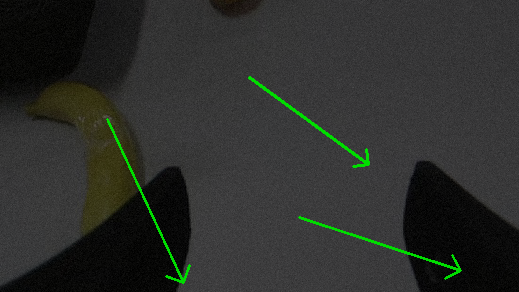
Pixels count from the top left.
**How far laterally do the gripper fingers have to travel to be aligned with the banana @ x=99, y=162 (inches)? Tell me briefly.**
From here, 5.6 inches to the left.

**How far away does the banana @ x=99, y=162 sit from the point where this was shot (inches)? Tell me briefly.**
Maybe 13.4 inches.

